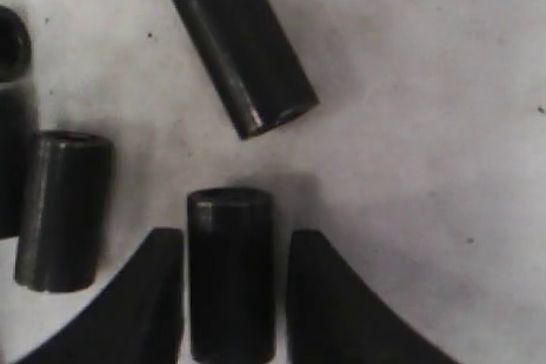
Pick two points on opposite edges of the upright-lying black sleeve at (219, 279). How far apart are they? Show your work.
Physical size ≈ 1.7 cm
Opposite edges: (188, 279), (274, 279)
Size in the image = 274 - 188 = 86 px
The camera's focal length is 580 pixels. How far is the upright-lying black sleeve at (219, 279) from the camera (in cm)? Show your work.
Depth = focal length · physical size / size in the image = 580 · 1.7 / 86 = 11.5 cm
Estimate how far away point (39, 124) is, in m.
0.141
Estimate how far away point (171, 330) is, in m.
0.100
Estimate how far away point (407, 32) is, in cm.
11.5
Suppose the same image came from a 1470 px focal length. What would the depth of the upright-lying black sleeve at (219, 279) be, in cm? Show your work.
Depth = focal length · physical size / size in the image = 1470 · 1.7 / 86 = 29.1 cm
